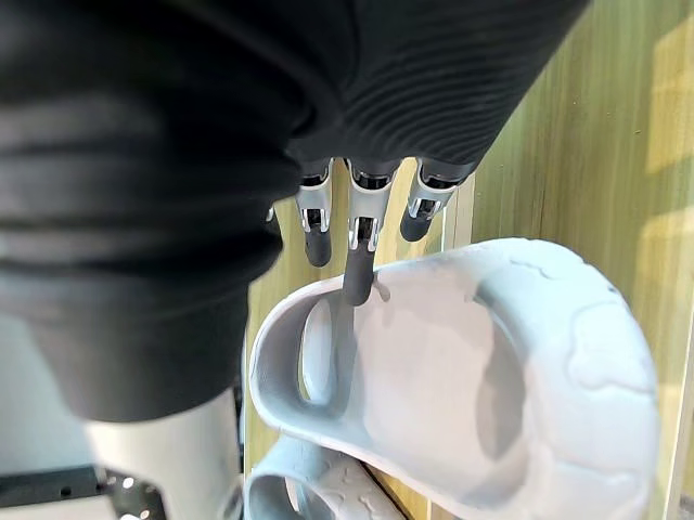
Operator: How much extra distance from the camera does the surface at 343,376 have compared with the surface at 132,275?
Robot: 0.155 m
Operator: Is it the surface at 347,275 or the surface at 550,388 that's closer to the camera?
Robot: the surface at 550,388
Operator: Estimate how far the surface at 465,174 lies from the surface at 601,416 in the physical scene.
Robot: 0.078 m
Operator: Tell me the distance between the camera and the surface at 465,174.
Robot: 0.100 m
Operator: What's the z-distance of the surface at 609,502 from the camera?
Robot: 0.087 m
Operator: Check whether the distance from the camera to the surface at 601,416 is below 0.04 m. (yes/no)
Robot: no
